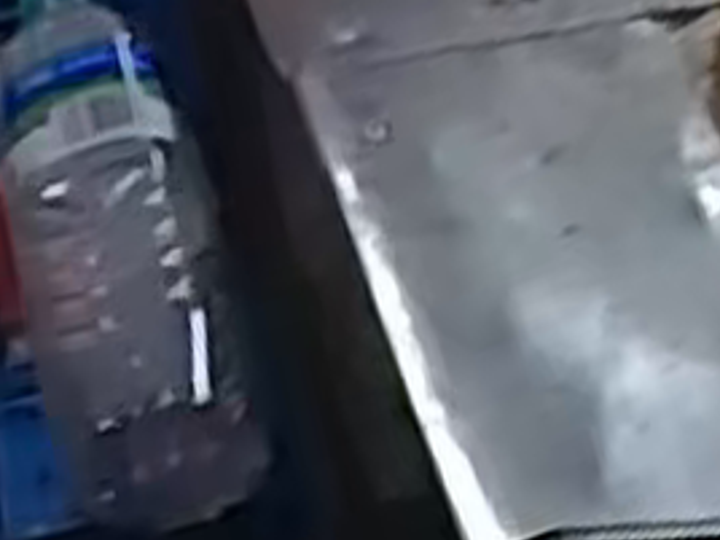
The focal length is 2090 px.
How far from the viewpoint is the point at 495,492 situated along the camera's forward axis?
1.616ft

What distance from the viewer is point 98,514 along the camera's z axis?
0.593m

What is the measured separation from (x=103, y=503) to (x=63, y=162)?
108 mm

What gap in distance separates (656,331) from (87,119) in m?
0.207

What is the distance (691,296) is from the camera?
1.750 ft

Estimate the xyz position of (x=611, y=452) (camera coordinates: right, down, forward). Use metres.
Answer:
(0.059, 0.043, 0.490)

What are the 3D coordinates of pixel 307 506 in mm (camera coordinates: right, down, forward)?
(-15, 69, 618)

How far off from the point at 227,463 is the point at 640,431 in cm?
14.0

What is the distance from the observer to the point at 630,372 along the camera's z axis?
20.16 inches

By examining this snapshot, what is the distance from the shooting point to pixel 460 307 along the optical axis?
52.6 cm

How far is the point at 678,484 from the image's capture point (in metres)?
0.490

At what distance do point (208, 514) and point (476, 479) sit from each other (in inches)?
5.09

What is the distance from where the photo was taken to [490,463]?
1.628 feet

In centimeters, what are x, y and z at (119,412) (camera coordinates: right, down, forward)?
(-6.5, 3.8, 57.4)

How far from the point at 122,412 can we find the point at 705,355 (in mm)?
161

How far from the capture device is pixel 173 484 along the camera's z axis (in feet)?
1.932

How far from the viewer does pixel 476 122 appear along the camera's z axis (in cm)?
58.8

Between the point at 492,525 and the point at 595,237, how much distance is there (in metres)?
0.103
